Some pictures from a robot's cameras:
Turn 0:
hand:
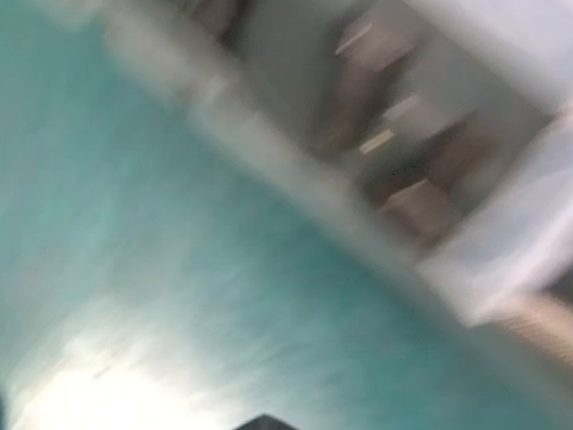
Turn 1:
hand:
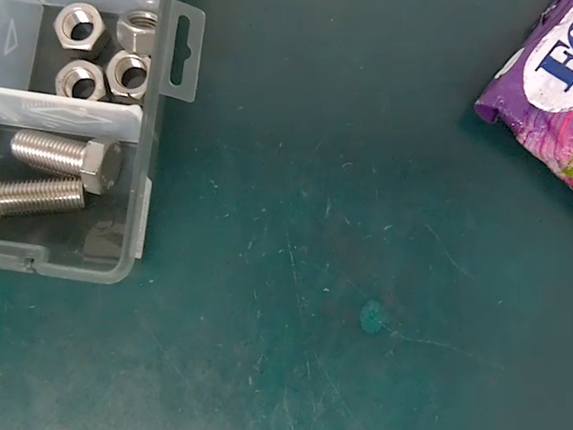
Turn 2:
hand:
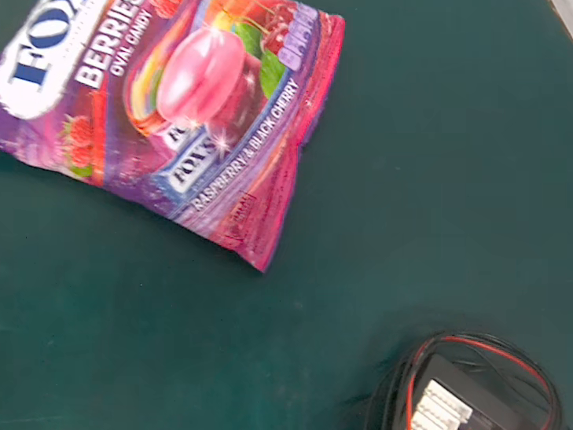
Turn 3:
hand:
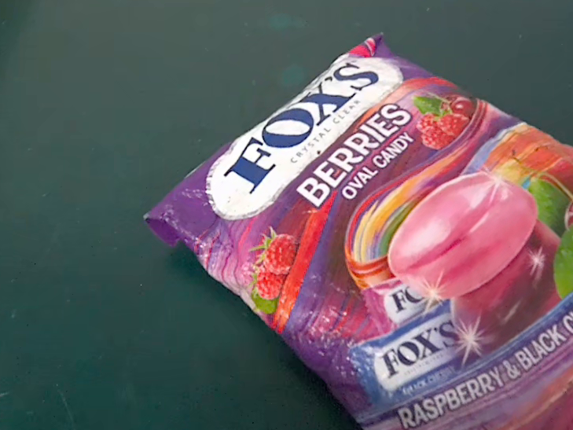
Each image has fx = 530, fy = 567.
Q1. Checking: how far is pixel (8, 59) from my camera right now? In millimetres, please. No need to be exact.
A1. That's 286 mm.

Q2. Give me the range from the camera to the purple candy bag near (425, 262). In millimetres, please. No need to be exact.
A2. Close to 167 mm.

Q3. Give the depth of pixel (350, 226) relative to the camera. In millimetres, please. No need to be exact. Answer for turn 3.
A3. Looks like 177 mm.

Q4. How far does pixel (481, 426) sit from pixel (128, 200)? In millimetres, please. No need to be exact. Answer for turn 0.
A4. Close to 125 mm.

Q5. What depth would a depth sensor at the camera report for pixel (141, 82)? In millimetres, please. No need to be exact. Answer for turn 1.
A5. 272 mm.

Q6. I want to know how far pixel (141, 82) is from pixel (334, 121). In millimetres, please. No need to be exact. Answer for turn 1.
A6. Close to 103 mm.

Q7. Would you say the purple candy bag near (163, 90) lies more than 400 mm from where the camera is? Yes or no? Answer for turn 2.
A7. no

